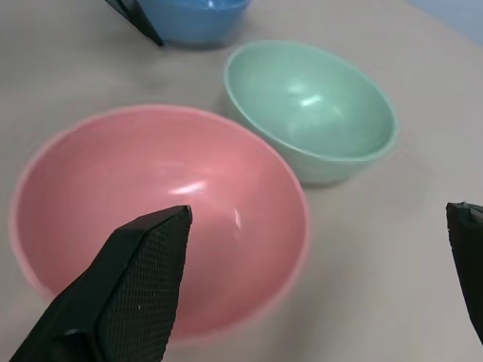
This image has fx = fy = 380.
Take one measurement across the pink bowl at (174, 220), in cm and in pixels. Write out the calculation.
Actual span ≈ 13.4 cm
Endpoints: (26, 170), (303, 264)
Span in pixels = √((303 − 26)² + (264 − 170)²) = 293 px
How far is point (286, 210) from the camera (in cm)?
21.6
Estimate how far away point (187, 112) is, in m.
0.220
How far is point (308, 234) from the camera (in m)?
0.195
